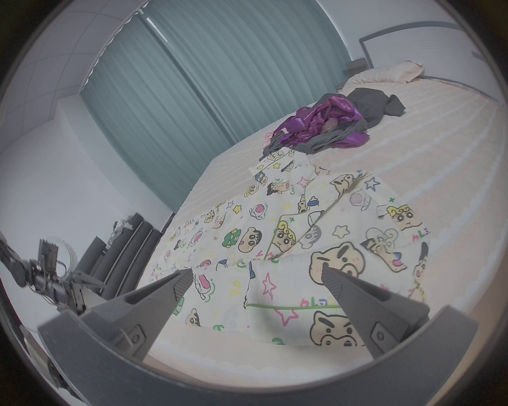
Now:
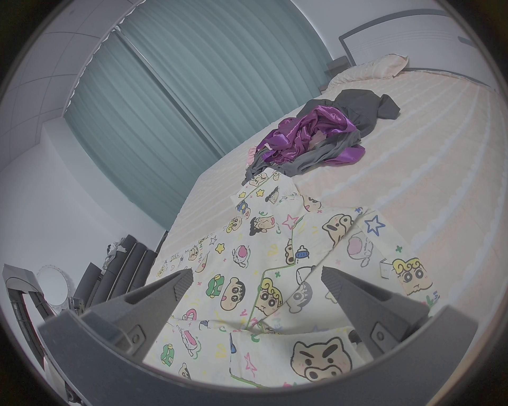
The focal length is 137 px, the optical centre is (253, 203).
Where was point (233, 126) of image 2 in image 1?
[249, 115]
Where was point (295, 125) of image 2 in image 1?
[312, 111]
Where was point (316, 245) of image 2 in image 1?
[325, 195]
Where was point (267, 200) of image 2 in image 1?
[282, 170]
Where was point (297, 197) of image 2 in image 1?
[310, 166]
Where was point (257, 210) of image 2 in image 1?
[273, 177]
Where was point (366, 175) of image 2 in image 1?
[368, 154]
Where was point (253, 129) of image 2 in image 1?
[268, 119]
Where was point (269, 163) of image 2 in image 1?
[285, 145]
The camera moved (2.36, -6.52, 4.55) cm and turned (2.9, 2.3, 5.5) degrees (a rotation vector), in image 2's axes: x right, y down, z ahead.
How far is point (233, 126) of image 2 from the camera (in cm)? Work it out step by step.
Same point in image 1: (249, 115)
Lens distortion: too large to triangulate
Estimated depth ≈ 137.1 cm
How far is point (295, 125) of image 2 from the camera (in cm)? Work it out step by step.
Same point in image 1: (312, 111)
Lens distortion: too large to triangulate
Estimated depth ≈ 28.0 cm
